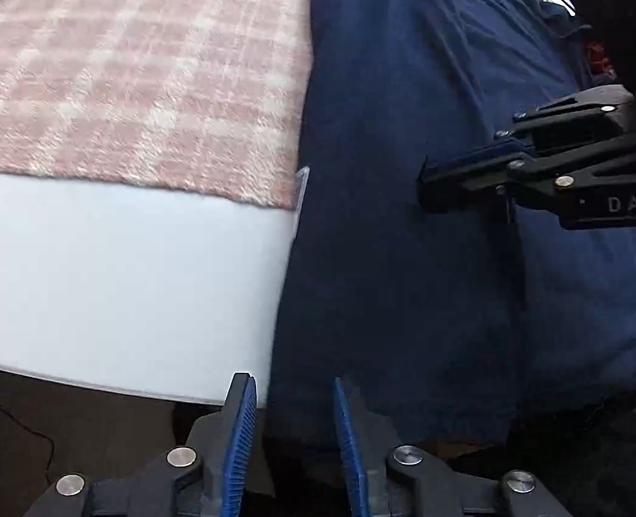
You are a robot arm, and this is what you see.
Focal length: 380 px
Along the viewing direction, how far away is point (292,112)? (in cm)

About 18.6 cm.

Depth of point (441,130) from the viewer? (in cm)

About 17.7 cm.

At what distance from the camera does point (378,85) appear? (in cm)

About 17.8 cm.

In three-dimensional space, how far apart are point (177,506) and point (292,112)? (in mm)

About 180 mm.

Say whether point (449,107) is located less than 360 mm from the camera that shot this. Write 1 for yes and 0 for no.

1

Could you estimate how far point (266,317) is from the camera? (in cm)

About 14.3 cm.

